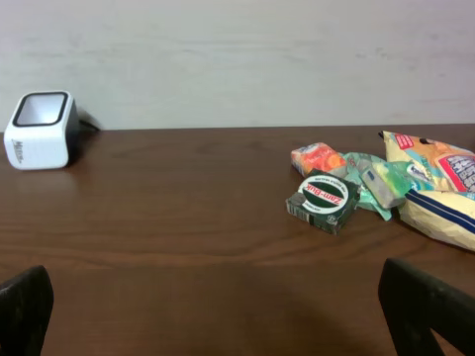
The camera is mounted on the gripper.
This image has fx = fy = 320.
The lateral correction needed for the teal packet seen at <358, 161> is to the right.
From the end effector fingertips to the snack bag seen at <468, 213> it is 34 cm.
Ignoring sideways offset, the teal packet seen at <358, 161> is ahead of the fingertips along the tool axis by 33 cm.
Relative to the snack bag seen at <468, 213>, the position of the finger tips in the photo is lower.
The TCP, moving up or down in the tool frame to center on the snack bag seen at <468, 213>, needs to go 9 cm down.
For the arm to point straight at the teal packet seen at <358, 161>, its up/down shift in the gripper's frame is 9 cm down.
